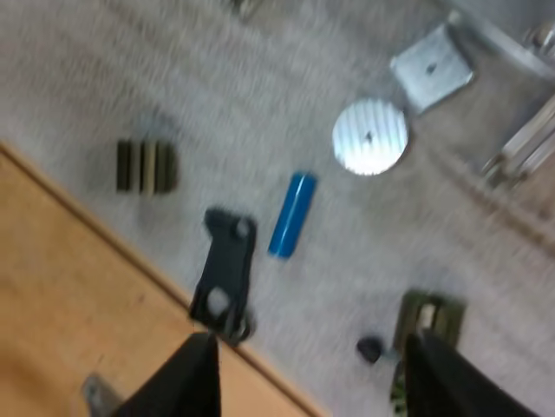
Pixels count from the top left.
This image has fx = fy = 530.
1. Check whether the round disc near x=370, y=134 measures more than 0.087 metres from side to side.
No
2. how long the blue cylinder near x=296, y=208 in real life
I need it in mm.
close to 65 millimetres
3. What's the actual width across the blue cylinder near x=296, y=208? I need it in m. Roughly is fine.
Looks like 0.02 metres.
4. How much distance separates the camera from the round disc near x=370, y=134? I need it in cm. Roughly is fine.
35 centimetres, roughly.
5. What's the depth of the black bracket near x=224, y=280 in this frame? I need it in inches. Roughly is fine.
The depth is 16 inches.
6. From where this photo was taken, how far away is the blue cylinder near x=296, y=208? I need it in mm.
About 381 millimetres.
